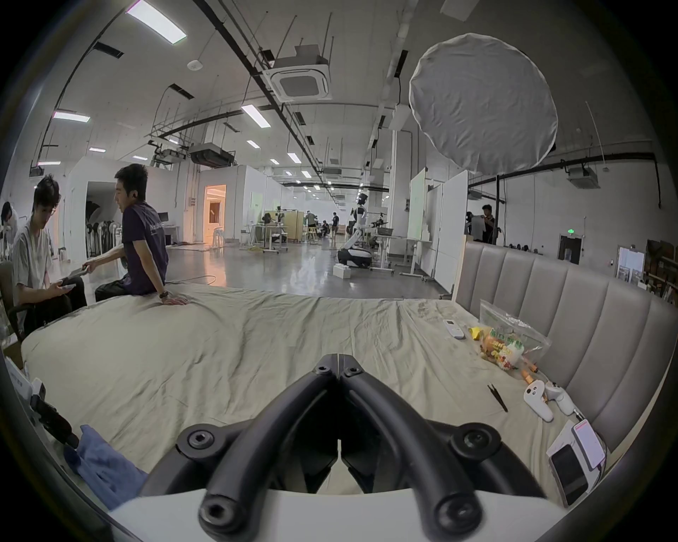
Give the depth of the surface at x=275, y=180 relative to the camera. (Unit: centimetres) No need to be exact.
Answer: The depth is 704 cm.
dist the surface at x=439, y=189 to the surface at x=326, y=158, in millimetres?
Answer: roughly 5544 mm
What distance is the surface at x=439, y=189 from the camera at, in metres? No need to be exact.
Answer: I'd say 3.15 m.
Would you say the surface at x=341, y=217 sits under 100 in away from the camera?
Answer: No.
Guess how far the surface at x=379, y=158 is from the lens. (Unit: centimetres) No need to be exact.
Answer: Roughly 648 cm.
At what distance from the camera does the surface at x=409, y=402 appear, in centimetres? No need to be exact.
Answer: I'd estimate 37 cm.
